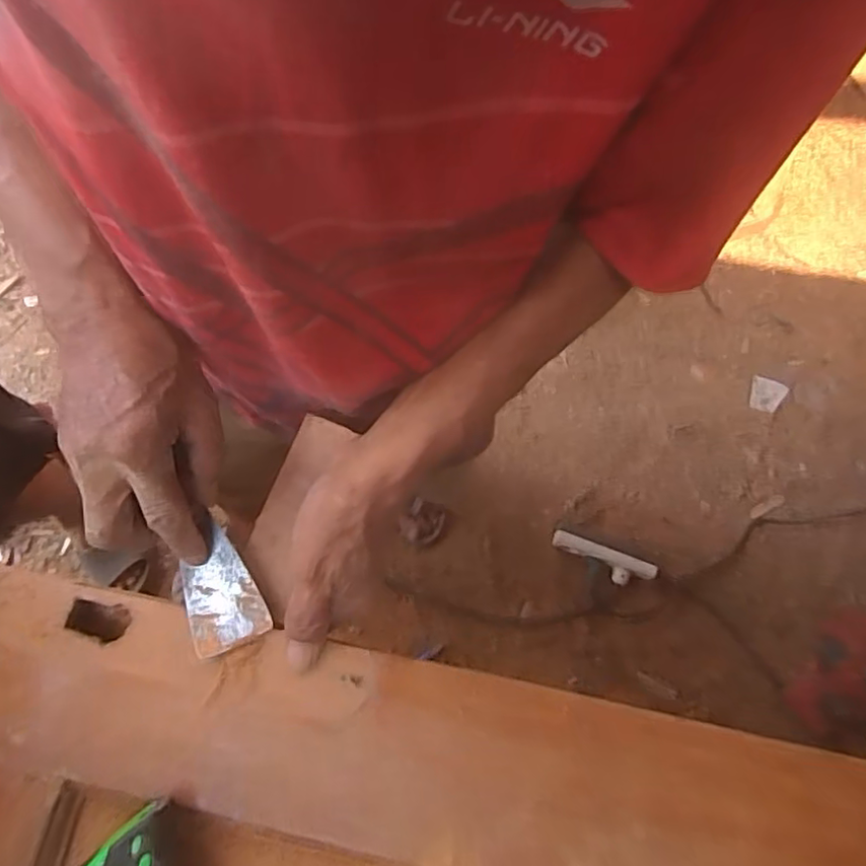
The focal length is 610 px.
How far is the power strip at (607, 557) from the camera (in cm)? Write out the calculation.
Edge pixels: (551, 538), (656, 578)
True size ~ 21.5 cm
Size in pixels = sqrt((656 - 551)**2 + (578 - 538)**2) = 112 px
Depth = focal length * true size / size in pixels = 610 * 21.5 / 112 = 117.1 cm
